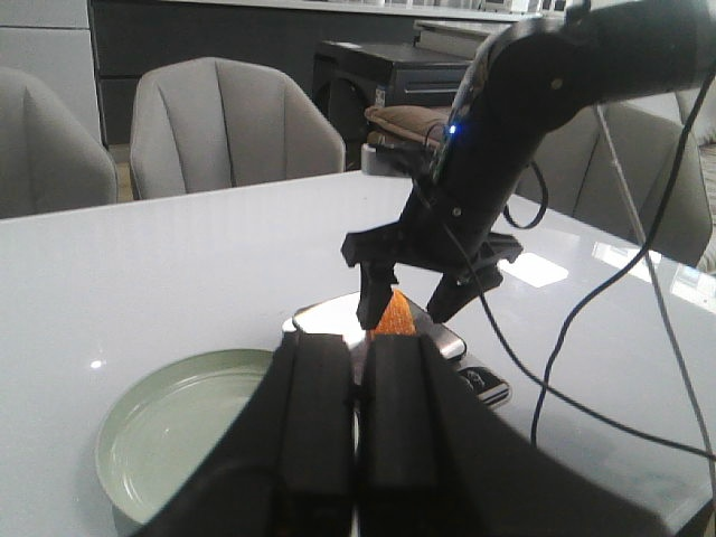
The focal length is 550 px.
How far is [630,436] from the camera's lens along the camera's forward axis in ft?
1.658

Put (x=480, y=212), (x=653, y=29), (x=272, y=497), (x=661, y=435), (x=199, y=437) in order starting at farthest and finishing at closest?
1. (x=661, y=435)
2. (x=199, y=437)
3. (x=480, y=212)
4. (x=653, y=29)
5. (x=272, y=497)

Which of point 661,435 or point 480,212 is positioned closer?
point 480,212

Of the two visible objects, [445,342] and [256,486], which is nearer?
[256,486]

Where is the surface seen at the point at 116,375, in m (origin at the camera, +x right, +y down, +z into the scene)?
(-0.227, 0.123, 0.518)

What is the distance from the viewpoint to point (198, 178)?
4.022 ft

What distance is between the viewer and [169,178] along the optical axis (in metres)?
1.151

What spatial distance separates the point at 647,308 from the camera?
0.720 meters

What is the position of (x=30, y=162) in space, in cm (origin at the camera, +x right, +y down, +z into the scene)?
(-60.1, -14.8, 101.3)

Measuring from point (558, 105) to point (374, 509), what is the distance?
0.313m

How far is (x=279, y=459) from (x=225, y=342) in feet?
1.713

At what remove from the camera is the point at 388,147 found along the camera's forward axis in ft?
1.441

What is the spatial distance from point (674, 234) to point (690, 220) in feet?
0.132

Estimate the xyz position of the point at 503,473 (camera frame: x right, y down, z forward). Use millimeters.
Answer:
(18, 29, 70)

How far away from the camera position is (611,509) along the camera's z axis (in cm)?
6.4

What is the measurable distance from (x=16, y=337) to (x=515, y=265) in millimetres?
624

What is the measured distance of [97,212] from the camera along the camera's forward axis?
33.14 inches

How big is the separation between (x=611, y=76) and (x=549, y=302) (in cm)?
43.2

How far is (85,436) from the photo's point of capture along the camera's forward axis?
446 mm

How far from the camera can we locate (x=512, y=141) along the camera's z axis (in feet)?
1.180

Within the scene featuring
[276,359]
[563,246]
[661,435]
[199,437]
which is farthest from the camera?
[563,246]

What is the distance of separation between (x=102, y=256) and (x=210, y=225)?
0.544ft

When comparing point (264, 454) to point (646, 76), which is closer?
point (264, 454)
